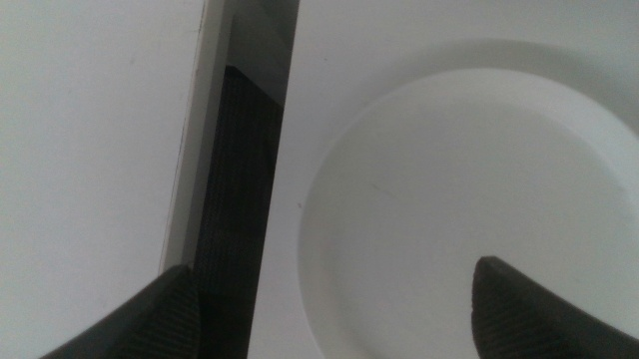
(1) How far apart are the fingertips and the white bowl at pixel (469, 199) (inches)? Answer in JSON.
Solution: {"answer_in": 5.8}
